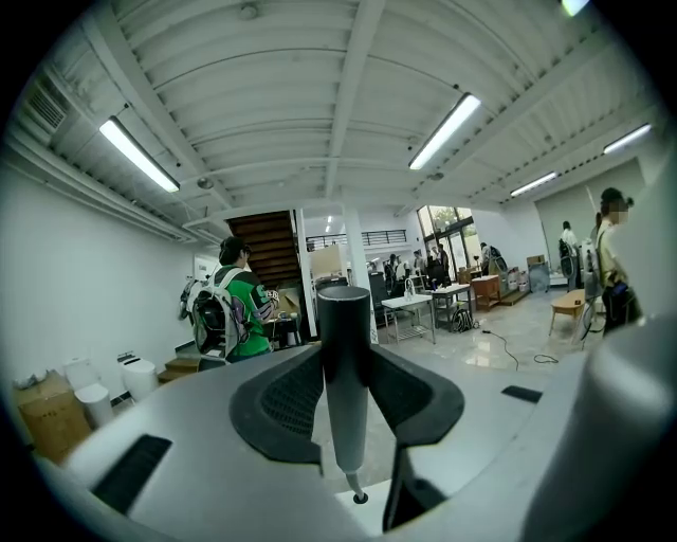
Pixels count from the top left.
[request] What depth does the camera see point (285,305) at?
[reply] It's 227.9 cm away.
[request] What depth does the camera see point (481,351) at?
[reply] It's 160.3 cm away.
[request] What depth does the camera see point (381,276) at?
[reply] It's 303.6 cm away.
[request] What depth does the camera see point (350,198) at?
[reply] It's 274.5 cm away.
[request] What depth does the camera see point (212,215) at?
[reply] It's 221.2 cm away.
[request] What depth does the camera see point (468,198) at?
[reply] It's 336.7 cm away.
